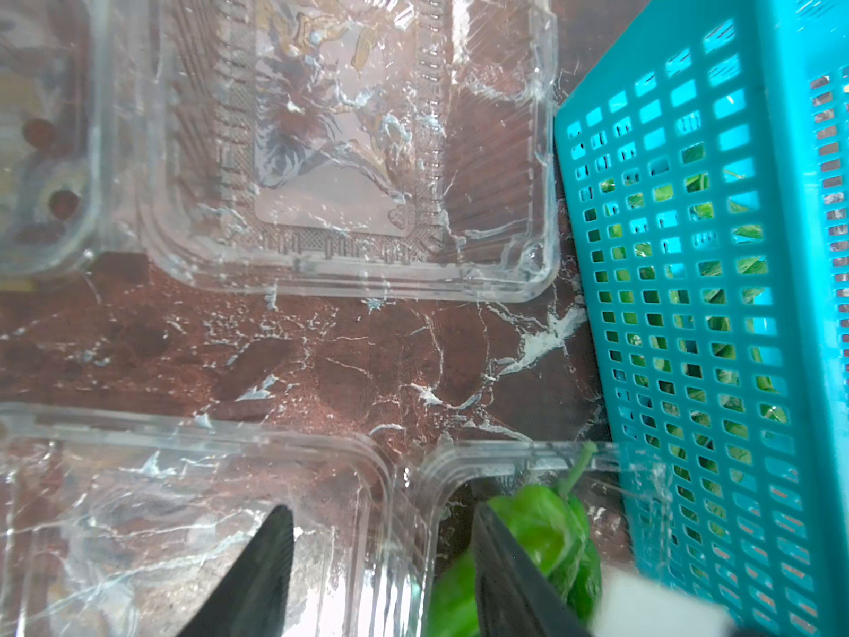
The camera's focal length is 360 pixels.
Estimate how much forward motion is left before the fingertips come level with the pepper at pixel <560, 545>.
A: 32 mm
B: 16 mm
A
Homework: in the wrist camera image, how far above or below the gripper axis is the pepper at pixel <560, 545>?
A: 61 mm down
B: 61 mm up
A
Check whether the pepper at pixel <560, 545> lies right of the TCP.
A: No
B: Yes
B
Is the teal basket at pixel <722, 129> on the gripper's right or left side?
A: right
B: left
A
